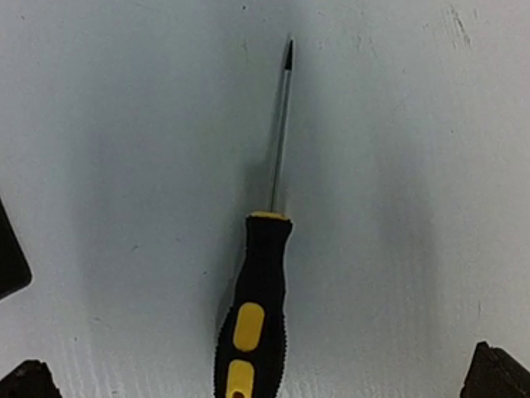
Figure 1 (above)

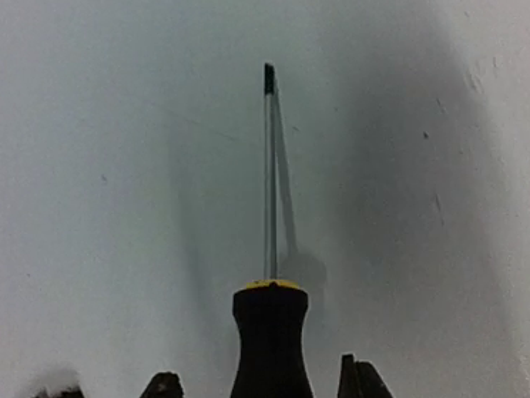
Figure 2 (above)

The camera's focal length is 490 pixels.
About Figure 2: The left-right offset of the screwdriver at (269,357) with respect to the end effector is 0.3 centimetres right.
